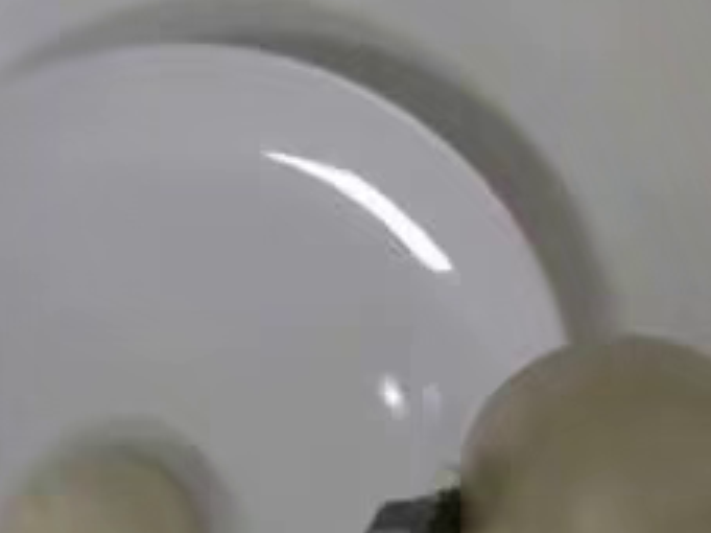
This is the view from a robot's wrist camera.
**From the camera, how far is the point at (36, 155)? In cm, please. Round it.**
47 cm from the camera.

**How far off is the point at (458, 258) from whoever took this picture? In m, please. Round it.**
0.45 m from the camera.

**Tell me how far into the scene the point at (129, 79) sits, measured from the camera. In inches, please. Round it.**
I'd estimate 18 in.

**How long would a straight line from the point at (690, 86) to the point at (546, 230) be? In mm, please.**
The distance is about 92 mm.

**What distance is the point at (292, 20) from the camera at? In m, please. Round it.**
0.46 m from the camera.

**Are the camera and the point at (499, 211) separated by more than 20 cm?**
Yes.

